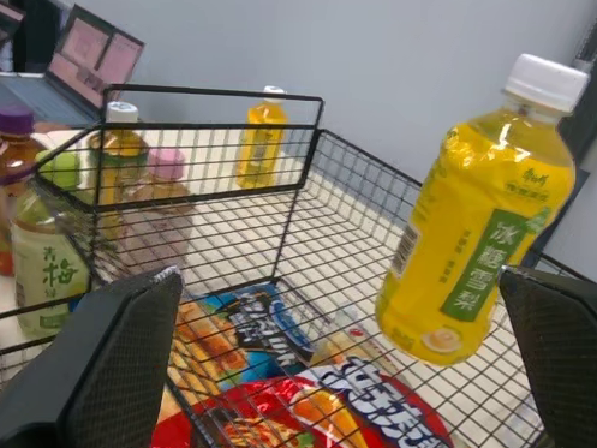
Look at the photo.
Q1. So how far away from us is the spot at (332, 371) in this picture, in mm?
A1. Roughly 281mm.

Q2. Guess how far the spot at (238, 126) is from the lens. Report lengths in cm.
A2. Roughly 32.6cm.

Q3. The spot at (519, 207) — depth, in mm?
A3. Roughly 192mm.

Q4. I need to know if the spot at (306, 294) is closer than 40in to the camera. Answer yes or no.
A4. Yes.

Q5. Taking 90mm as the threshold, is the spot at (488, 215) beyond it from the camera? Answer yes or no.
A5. Yes.

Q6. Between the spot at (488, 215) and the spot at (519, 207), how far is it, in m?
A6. Roughly 0.013m.

